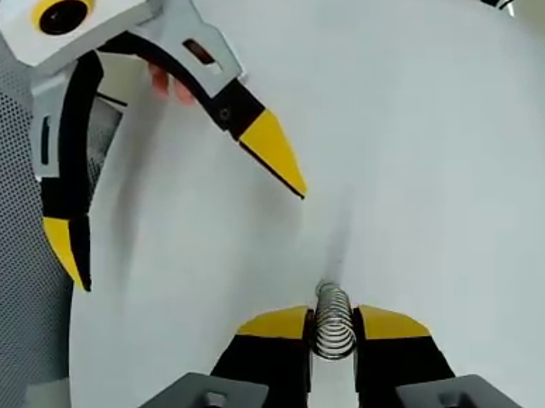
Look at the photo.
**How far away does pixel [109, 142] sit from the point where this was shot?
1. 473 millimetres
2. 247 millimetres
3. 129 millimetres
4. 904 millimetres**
2. 247 millimetres

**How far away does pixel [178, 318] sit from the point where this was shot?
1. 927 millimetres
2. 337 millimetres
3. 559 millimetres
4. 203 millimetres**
4. 203 millimetres

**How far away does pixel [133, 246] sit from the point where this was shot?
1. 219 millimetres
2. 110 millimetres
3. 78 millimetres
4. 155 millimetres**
1. 219 millimetres

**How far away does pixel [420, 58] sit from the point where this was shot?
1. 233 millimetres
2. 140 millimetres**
1. 233 millimetres

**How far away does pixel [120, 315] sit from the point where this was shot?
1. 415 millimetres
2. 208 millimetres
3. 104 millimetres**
2. 208 millimetres

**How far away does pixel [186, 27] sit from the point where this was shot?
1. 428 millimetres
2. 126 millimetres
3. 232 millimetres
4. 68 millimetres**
2. 126 millimetres

